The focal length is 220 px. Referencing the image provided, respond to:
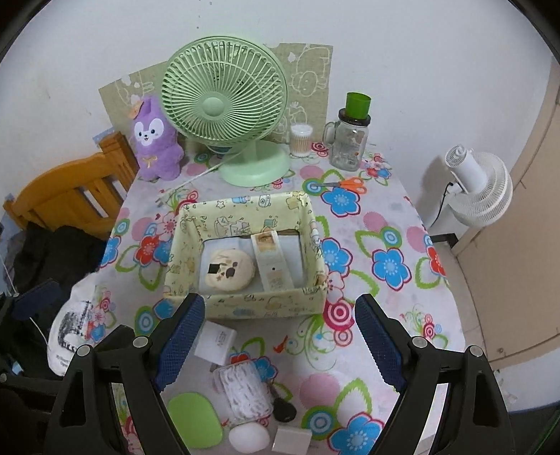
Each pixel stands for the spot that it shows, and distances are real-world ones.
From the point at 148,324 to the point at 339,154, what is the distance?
51.3 centimetres

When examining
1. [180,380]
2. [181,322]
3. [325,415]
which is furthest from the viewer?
[180,380]

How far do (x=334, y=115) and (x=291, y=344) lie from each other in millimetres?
544

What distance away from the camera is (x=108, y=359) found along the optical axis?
5.3cm

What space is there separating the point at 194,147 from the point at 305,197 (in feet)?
1.343

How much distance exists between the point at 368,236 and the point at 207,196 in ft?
1.122

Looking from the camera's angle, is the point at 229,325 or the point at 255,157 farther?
the point at 255,157

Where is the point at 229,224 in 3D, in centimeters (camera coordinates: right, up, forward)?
(-8.0, 0.5, 34.3)

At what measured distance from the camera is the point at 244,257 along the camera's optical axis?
343mm

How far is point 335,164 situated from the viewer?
500 mm

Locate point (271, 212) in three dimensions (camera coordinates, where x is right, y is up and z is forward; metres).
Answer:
(-0.012, 0.023, 0.335)

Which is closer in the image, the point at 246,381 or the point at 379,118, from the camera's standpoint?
the point at 246,381

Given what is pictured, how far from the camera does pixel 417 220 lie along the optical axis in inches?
16.17

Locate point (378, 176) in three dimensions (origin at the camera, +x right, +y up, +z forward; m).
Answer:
(0.241, 0.127, 0.494)

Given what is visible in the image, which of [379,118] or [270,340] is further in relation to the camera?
[379,118]

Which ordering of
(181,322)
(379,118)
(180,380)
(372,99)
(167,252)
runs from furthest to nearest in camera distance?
(379,118), (372,99), (167,252), (180,380), (181,322)

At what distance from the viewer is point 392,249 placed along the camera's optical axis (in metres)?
0.369

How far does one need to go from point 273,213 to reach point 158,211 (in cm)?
28.1

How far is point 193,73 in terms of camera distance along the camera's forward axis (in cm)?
24.4

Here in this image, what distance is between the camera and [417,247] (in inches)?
14.59

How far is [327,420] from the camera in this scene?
20.7 centimetres

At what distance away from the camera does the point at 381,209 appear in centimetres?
42.7

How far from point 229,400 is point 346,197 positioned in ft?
1.401
